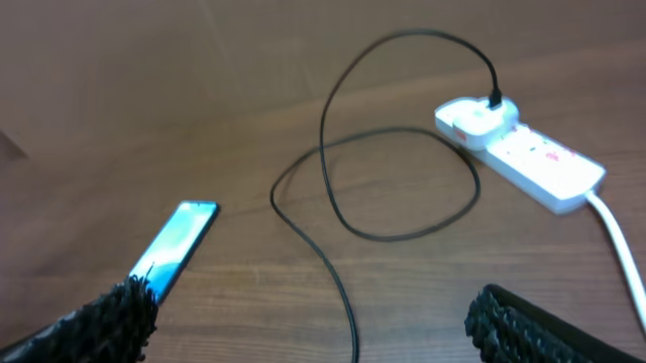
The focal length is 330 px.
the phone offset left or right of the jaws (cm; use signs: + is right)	-20.5
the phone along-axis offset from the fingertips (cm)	27.3
